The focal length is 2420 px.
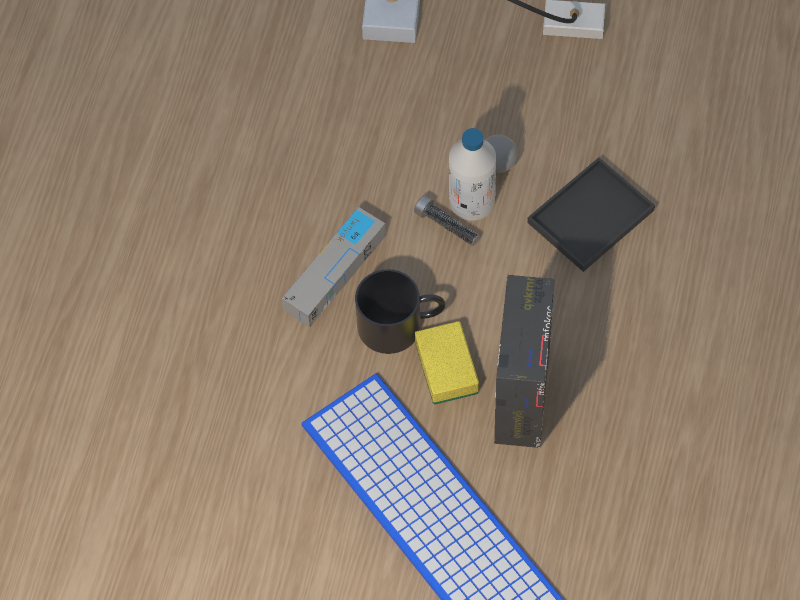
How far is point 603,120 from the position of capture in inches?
143.17

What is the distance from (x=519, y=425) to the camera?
332.5cm

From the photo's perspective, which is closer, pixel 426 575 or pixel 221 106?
pixel 426 575

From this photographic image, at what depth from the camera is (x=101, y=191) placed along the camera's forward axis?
3.596 m

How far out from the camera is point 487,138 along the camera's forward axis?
3572mm

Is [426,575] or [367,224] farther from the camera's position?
[367,224]

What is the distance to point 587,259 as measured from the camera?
352.0 cm

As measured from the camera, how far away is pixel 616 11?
3730mm

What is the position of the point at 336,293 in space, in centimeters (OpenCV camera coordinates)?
(-9.2, -0.9, 349.9)

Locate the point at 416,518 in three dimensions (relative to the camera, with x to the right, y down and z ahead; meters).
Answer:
(0.023, 0.299, 3.317)

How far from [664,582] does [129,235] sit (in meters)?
0.935

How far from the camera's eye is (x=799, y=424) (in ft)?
11.124

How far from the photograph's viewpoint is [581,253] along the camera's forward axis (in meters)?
3.525

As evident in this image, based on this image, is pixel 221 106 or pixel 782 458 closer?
pixel 782 458

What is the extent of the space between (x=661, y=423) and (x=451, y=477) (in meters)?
0.308

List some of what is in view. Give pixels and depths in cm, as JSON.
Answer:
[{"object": "mug", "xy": [391, 310], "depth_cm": 348.6}, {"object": "box", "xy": [523, 361], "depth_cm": 321.5}]

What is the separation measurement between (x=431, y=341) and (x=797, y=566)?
1.956 feet

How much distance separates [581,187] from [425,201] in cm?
23.5
